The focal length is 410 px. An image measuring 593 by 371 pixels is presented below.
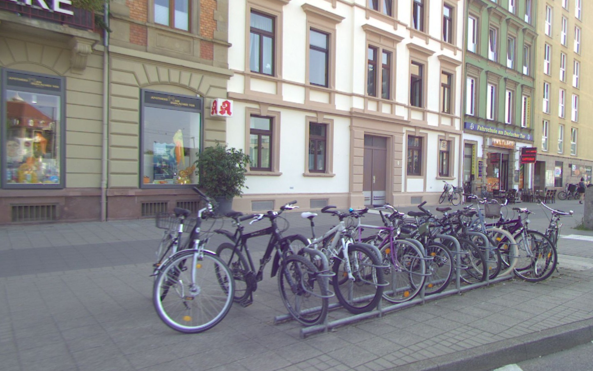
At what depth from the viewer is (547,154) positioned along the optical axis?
28.5 meters

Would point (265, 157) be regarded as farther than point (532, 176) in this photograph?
No

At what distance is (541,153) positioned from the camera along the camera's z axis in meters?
27.9

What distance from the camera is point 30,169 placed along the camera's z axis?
10.8m

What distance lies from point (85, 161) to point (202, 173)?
3.17 meters

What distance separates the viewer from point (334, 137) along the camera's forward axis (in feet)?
53.9

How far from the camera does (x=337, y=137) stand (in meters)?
16.5

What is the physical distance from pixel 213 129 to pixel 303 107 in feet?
12.2

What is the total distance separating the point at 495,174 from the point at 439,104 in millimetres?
7939

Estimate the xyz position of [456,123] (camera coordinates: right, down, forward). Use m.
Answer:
(8.72, -3.22, 21.53)

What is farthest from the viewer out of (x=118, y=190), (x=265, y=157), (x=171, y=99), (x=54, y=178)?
(x=265, y=157)

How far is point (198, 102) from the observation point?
1283 cm

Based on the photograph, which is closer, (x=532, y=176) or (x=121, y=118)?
(x=121, y=118)

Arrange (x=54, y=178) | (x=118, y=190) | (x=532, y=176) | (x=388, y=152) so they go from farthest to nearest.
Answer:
(x=532, y=176)
(x=388, y=152)
(x=118, y=190)
(x=54, y=178)

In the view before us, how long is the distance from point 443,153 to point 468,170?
9.02 ft

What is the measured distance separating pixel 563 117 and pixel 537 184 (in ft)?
17.9

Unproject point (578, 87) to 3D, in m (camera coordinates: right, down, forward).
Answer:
(23.08, -7.76, 31.63)

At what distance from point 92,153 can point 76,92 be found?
1528 millimetres

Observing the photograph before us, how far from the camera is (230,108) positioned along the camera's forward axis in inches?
505

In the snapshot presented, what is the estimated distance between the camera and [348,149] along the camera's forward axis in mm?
16851

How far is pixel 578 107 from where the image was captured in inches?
1271

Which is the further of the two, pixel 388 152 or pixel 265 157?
pixel 388 152

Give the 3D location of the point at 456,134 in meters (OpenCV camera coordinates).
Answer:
(8.72, -2.68, 21.54)
